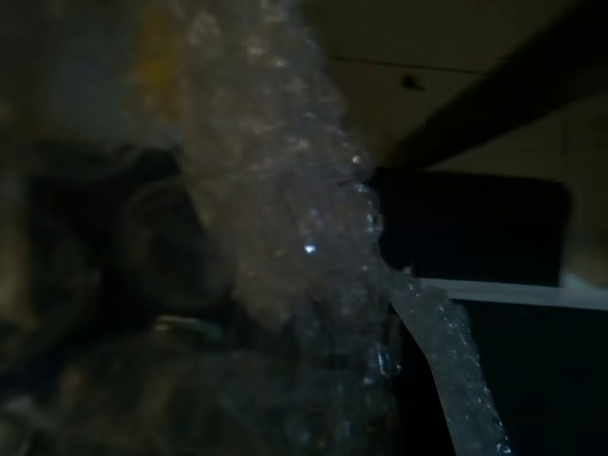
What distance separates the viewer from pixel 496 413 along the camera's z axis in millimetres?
82
